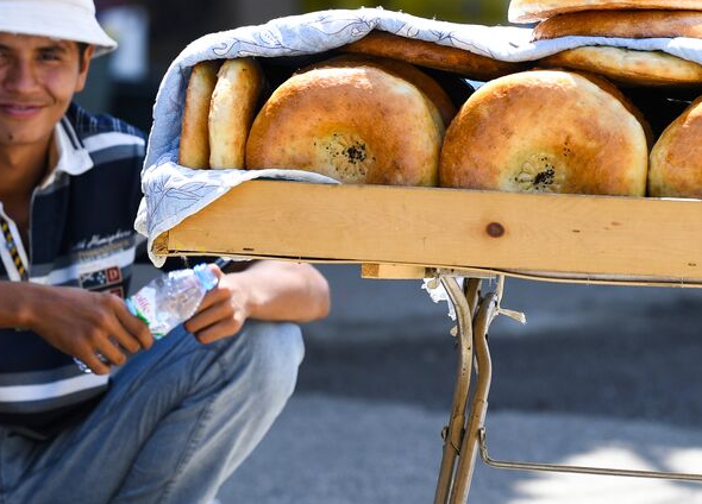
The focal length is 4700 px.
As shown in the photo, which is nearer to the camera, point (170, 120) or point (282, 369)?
point (170, 120)

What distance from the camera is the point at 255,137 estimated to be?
6378 mm

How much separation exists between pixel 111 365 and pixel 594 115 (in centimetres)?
171

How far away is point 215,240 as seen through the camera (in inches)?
245

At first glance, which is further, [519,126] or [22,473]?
[22,473]

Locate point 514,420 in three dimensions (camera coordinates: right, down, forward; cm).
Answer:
(46, 47, 1321)

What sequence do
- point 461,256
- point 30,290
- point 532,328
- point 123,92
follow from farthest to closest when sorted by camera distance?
point 123,92, point 532,328, point 30,290, point 461,256

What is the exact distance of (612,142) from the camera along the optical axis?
6193 mm

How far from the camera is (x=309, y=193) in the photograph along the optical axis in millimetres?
6144

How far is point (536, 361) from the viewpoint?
49.5ft

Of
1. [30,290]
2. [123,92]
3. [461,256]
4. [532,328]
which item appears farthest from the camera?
[123,92]

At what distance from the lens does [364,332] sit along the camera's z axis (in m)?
16.1

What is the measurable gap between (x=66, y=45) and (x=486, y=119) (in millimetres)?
2131

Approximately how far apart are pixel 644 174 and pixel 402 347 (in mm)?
9293

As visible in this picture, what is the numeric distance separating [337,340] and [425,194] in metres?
9.69

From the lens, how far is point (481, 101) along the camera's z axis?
628 cm

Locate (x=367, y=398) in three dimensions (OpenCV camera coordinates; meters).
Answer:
(0.05, 0.43, 13.89)

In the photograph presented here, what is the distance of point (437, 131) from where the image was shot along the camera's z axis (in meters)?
6.39

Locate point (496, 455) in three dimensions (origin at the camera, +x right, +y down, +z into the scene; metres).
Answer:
(0.38, 0.53, 12.30)

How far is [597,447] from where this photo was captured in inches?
496

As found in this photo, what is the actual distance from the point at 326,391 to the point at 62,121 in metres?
5.65

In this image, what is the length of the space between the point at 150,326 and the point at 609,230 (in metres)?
1.80

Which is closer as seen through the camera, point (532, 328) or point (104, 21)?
point (532, 328)
